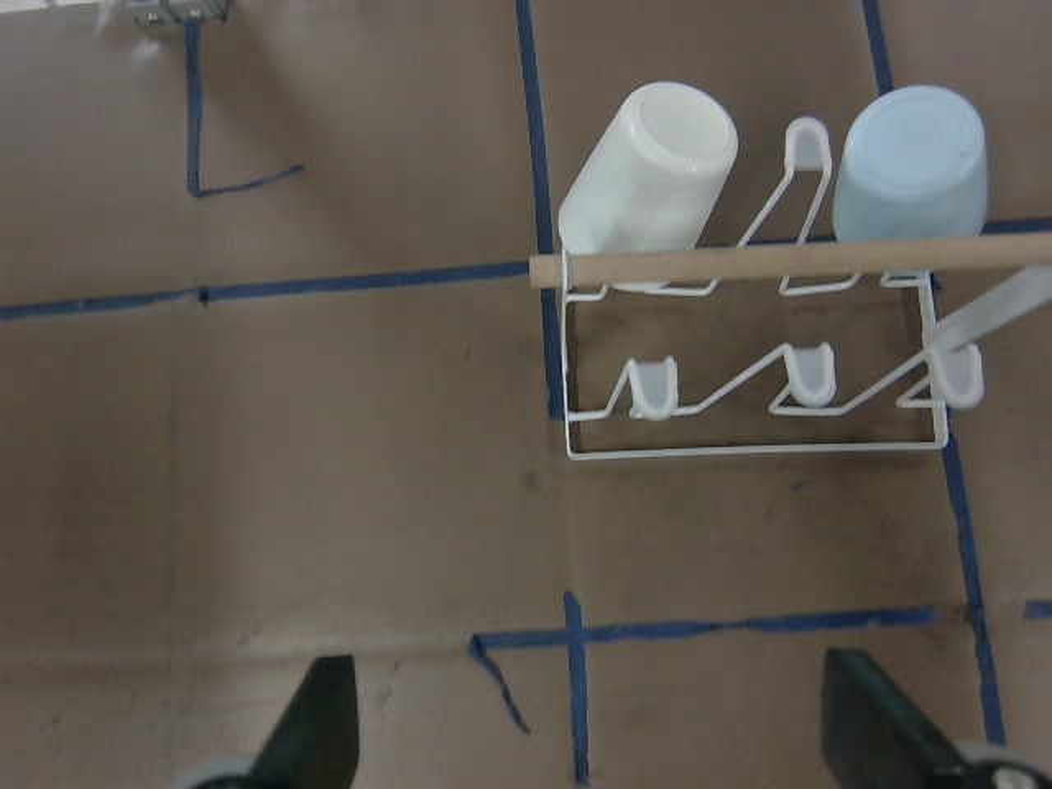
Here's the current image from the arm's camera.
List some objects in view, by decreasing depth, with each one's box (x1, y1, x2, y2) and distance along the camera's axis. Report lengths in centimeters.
- white cup: [559, 82, 738, 255], 34.7 cm
- white cup: [833, 85, 988, 242], 34.3 cm
- white wire cup rack: [531, 118, 1052, 460], 32.1 cm
- wooden dowel: [529, 232, 1052, 288], 30.9 cm

